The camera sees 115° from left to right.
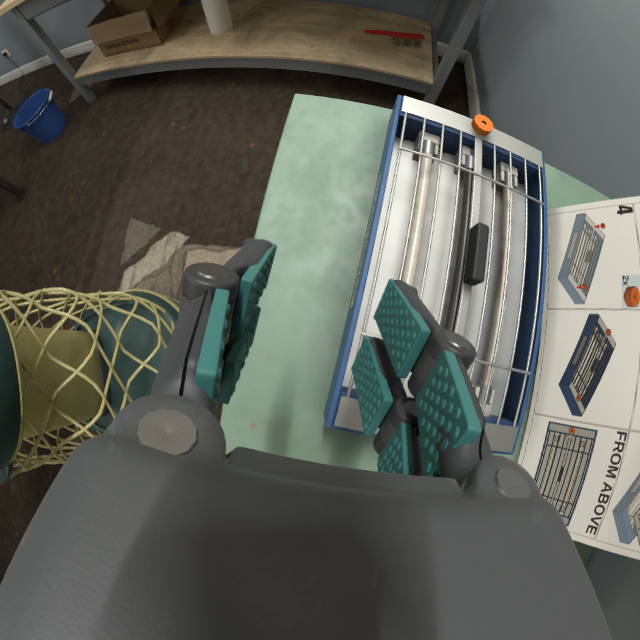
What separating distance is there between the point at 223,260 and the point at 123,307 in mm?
420

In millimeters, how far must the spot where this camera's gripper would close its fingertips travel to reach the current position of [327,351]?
212

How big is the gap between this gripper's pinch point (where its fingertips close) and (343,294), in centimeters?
21.9

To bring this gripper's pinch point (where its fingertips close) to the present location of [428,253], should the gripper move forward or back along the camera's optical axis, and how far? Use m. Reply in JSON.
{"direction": "forward", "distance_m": 0.160}

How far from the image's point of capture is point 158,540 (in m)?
0.022

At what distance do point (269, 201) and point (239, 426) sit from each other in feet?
0.844

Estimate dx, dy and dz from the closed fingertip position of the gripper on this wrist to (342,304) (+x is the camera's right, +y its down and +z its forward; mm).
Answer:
(25, -21, 214)

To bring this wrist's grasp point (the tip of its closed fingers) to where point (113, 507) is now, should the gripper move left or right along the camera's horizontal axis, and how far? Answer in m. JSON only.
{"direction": "left", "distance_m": 0.019}

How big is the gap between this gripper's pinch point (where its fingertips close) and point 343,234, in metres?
0.244

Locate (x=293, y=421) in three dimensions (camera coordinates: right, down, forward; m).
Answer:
(-0.029, 0.110, 0.332)

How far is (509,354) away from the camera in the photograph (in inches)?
13.03

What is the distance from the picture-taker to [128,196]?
1184mm

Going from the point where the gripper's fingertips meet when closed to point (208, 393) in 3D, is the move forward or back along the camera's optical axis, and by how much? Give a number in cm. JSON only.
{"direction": "back", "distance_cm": 7.6}

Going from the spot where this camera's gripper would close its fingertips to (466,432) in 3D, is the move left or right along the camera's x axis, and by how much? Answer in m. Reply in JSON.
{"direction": "right", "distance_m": 0.031}

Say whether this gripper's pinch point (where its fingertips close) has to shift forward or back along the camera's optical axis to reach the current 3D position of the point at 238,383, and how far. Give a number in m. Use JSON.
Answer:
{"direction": "forward", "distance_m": 0.205}

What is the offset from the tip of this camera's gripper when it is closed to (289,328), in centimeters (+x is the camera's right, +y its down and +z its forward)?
(-3.2, 0.5, 21.1)

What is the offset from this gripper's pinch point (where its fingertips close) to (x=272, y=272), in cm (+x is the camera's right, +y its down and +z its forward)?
(-5.1, -5.6, 21.5)

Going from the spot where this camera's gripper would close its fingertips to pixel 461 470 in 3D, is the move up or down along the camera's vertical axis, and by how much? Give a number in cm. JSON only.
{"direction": "down", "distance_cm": 2.6}

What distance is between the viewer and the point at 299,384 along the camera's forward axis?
336 millimetres

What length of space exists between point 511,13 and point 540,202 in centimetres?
139.3
